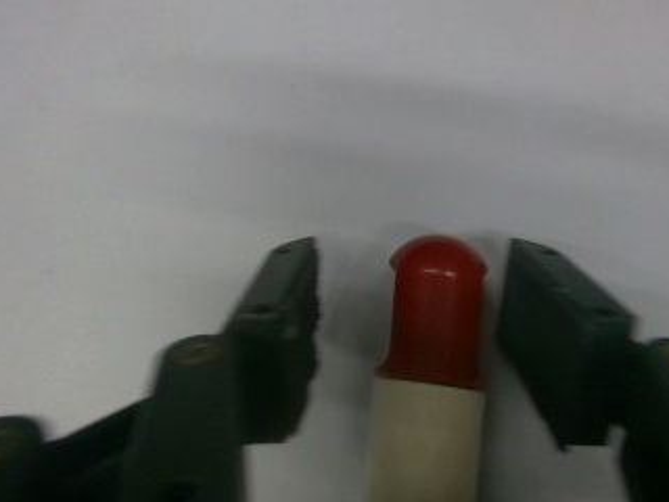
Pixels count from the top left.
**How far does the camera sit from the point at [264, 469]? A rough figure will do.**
10 centimetres

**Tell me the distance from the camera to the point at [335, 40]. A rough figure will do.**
14 centimetres

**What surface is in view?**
A plain, pale grey or white surface

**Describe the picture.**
Two dark gripper jaws sit open on either side of a cream object with a rounded red end, against a plain pale surface.

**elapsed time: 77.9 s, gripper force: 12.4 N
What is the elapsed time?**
77.9 s

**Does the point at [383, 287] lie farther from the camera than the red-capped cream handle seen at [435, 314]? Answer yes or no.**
yes

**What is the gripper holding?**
Nothing visibly gripped; its jaws are open around an object

